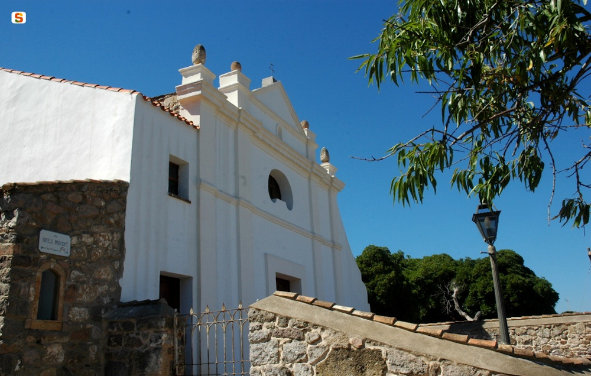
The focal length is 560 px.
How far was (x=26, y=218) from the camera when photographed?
7418 millimetres

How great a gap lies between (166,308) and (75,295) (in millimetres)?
1279

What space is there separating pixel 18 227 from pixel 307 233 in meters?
8.69

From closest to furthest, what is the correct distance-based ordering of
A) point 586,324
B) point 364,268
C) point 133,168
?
point 133,168 → point 586,324 → point 364,268

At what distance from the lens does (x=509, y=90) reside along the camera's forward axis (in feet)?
20.1

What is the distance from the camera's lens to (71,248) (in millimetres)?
7891

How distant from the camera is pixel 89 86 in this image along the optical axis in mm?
10086

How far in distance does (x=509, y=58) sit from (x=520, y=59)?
318 millimetres

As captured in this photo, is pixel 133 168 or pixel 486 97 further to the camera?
pixel 133 168

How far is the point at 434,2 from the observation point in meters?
5.70

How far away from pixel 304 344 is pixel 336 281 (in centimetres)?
978

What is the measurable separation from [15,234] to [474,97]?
19.5 feet

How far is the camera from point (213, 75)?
1218cm

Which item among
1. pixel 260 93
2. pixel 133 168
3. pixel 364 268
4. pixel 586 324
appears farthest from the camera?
pixel 364 268

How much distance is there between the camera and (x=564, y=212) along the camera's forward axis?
6.07 meters

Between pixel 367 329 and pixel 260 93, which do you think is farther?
pixel 260 93

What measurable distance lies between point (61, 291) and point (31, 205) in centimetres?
123

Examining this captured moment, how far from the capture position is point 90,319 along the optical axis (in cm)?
784

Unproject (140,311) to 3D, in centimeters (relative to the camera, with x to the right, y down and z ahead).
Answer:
(-215, 172, 776)

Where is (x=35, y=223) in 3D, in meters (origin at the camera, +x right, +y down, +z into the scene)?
(-3.49, 0.48, 7.51)

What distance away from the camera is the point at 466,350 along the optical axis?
18.9 ft

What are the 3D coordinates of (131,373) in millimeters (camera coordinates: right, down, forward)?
(-2202, 2487, 7508)

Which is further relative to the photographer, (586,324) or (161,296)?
(586,324)
